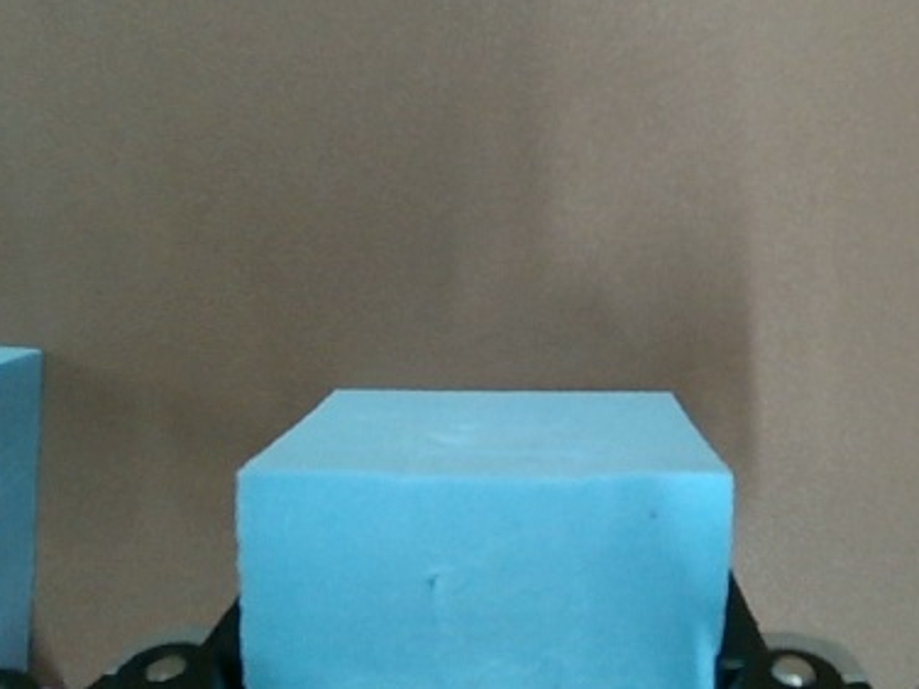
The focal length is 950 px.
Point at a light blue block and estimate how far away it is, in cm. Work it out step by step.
Position in the image: (485, 572)
Opposite edges: (243, 610), (722, 610)
Size in the image = 722 - 243 = 479 px
Actual size ≈ 5.5 cm
Distance = focal length * actual size / size in the image = 950 * 5.5 / 479 = 10.9 cm
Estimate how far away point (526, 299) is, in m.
0.172
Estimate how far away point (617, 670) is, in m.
0.109
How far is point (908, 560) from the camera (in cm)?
17.9
